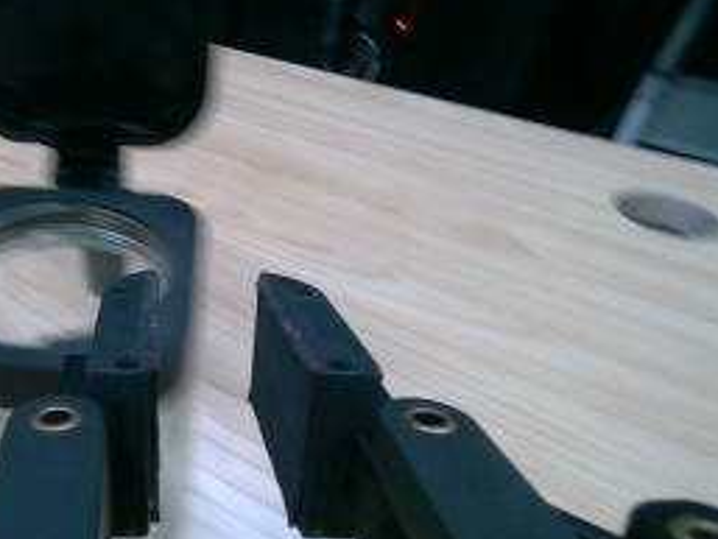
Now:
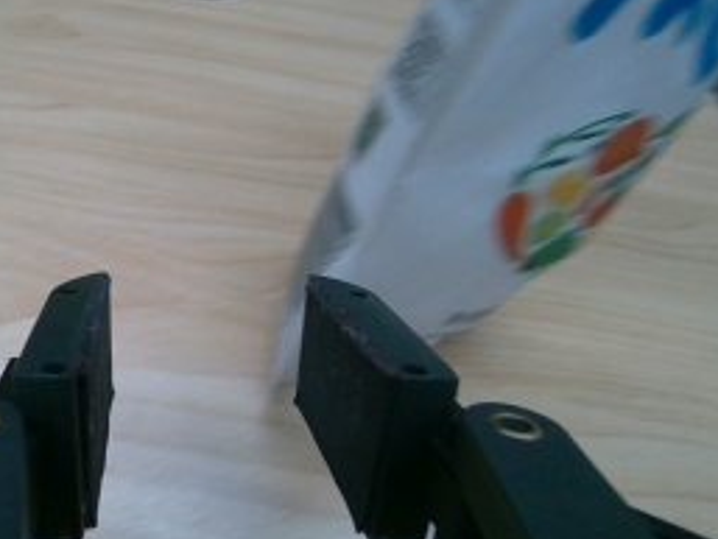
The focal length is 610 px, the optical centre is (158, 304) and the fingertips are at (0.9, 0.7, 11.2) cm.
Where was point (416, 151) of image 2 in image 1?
out of view
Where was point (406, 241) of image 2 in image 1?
out of view
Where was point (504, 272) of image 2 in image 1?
out of view
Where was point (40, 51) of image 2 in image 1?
[498, 267]
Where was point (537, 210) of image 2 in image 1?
out of view
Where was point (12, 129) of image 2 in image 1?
[483, 350]
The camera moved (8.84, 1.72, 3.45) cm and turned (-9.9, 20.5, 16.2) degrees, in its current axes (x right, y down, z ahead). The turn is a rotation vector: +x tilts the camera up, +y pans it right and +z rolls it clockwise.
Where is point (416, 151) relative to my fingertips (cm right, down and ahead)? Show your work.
In image 1: out of view, so can't triangulate
Depth ≈ 11.1 cm
Right of the camera = (x − centre x) × depth ÷ focal length = (416 − 158) × 11.1 ÷ 610 = 4.7 cm
Down from the camera = (y − centre y) × depth ÷ focal length = (151 − 304) × 11.1 ÷ 610 = -2.8 cm
From the fingertips = (right, down, depth) − fingertips = (4.7, -2.8, 11.1) − (0.9, 0.7, 11.2) = (3.8, -3.5, -0.1) cm
Between the fingers? no
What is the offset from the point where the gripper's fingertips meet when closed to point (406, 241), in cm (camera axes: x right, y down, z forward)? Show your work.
In image 1: out of view, so can't triangulate
Depth ≈ 12.3 cm
Right of the camera = (x − centre x) × depth ÷ focal length = (406 − 158) × 12.3 ÷ 610 = 5.0 cm
Down from the camera = (y − centre y) × depth ÷ focal length = (241 − 304) × 12.3 ÷ 610 = -1.3 cm
From the fingertips = (right, down, depth) − fingertips = (5.0, -1.3, 12.3) − (0.9, 0.7, 11.2) = (4.1, -2.0, 1.1) cm
Between the fingers? no
